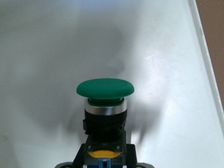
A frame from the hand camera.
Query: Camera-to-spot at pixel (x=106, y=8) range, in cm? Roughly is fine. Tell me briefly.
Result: 18 centimeters, roughly.
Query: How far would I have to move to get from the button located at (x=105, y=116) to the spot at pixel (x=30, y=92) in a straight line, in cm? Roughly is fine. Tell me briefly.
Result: Roughly 10 centimeters in a straight line.
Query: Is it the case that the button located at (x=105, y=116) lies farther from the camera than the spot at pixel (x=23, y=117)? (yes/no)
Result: No
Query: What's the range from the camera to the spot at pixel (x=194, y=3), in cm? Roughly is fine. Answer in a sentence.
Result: I'd say 21 centimeters.
